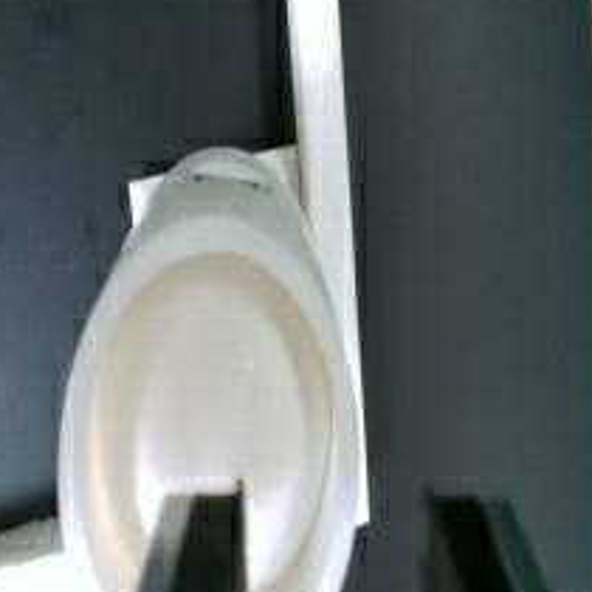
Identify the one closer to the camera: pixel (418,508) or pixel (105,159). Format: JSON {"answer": "pixel (105,159)"}
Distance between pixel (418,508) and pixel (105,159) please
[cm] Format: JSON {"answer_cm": 20.5}
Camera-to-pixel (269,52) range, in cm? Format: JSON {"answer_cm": 23.5}
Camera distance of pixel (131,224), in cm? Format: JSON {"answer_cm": 23.3}
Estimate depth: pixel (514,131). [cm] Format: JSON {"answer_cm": 25.6}
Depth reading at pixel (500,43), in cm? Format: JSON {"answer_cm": 25.1}
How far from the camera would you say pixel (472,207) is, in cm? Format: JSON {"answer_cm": 25.5}
